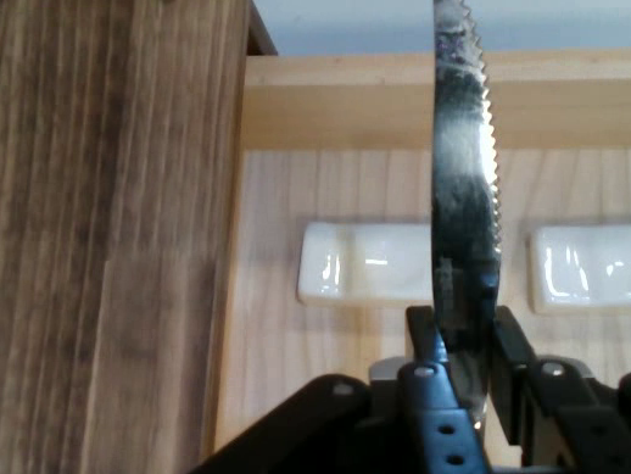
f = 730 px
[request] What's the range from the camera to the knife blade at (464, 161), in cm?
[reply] 15.9cm.
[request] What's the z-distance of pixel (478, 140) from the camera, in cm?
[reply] 15.8cm.
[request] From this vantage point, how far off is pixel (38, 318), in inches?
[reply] 12.3in.
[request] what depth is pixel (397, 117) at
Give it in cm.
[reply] 37.8cm.
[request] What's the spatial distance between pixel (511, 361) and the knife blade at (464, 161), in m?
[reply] 0.043m.
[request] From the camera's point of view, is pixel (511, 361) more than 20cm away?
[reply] Nope.
